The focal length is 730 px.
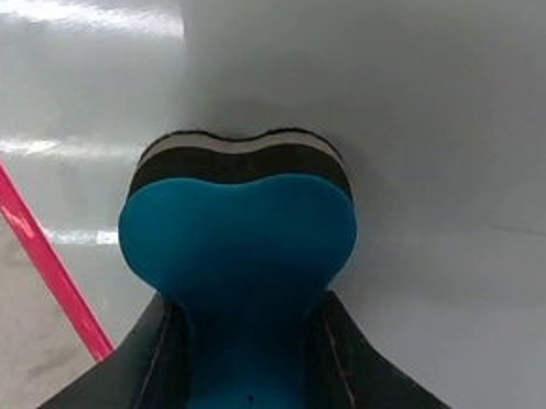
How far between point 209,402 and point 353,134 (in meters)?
0.061

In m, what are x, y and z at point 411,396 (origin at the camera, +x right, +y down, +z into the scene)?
(0.018, 0.024, 0.093)

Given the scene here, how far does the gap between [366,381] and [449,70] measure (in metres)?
0.073

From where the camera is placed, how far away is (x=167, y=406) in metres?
0.098

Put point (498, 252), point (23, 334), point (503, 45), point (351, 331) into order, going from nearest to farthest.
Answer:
point (351, 331), point (503, 45), point (498, 252), point (23, 334)

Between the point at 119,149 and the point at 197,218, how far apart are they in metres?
0.043

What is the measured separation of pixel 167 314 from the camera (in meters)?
0.127

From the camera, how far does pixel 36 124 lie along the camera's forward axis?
0.496 feet

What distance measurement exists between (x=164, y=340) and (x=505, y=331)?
0.095m

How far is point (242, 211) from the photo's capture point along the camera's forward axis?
11.8 centimetres

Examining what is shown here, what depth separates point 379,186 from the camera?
157 millimetres

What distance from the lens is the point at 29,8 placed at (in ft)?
0.461

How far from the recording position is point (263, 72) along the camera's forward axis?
0.479ft

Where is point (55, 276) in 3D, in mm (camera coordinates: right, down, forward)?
(-51, 17, 169)

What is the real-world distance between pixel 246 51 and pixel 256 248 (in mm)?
44

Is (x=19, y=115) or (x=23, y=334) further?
(x=23, y=334)

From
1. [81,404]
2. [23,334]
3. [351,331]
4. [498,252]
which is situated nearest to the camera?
[81,404]

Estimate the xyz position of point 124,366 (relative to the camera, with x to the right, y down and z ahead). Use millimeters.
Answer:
(-21, 23, 102)

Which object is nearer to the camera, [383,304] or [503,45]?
[503,45]

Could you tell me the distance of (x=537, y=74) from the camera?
14.6 cm

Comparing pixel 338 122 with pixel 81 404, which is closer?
pixel 81 404

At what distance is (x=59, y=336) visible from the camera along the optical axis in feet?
1.055
